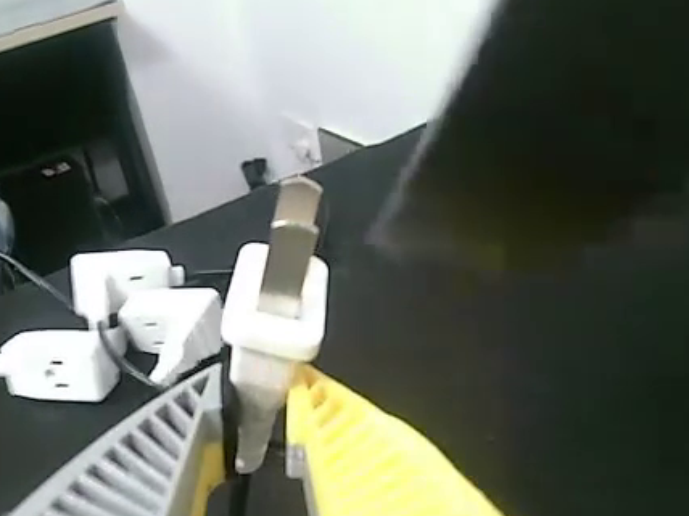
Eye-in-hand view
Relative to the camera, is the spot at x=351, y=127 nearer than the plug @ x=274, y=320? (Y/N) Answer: N
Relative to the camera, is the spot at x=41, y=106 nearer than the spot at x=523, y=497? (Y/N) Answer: N
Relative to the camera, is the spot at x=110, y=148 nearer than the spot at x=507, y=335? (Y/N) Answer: N
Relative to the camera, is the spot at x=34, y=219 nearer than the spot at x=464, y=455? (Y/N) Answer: N
